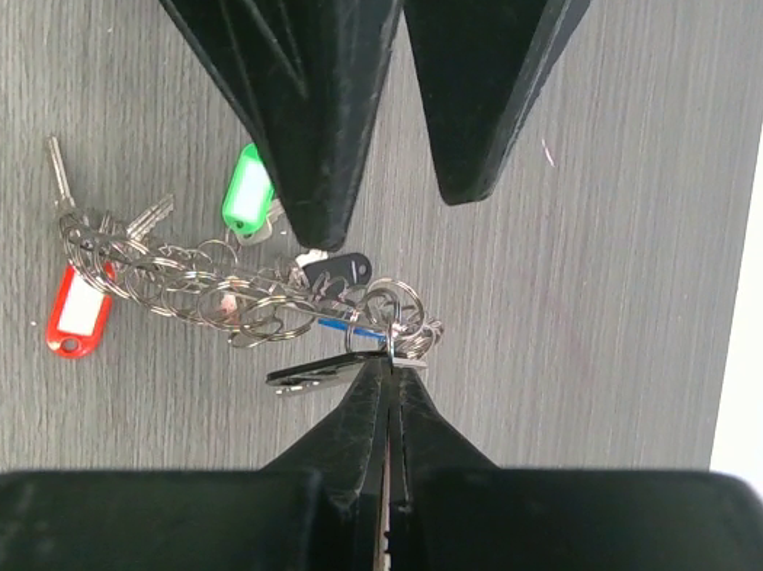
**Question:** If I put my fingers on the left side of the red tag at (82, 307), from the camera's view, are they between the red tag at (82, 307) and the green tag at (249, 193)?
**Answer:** No.

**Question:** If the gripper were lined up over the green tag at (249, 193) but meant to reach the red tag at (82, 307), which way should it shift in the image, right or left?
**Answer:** Left.

